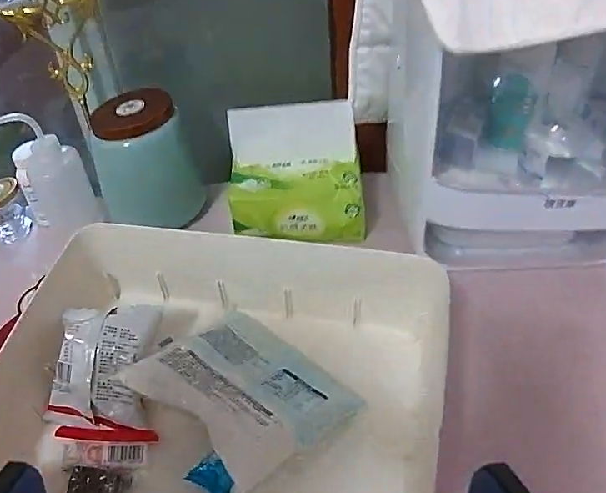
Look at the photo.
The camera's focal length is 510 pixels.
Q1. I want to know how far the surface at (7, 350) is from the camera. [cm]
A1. Approx. 32.8 cm.

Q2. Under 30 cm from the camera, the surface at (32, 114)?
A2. No.

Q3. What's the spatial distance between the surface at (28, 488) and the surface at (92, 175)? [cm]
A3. Approx. 53.8 cm.

